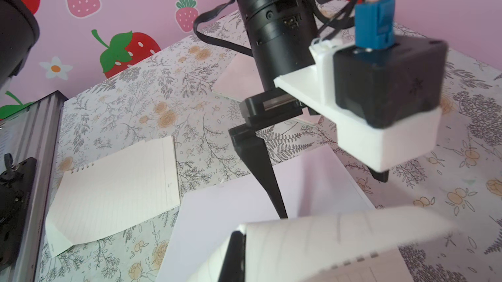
From one end to the other, the white notebook at (119, 190) is roughly 230 mm.
The distance between the lens and the white notebook at (119, 190) is 363 mm.
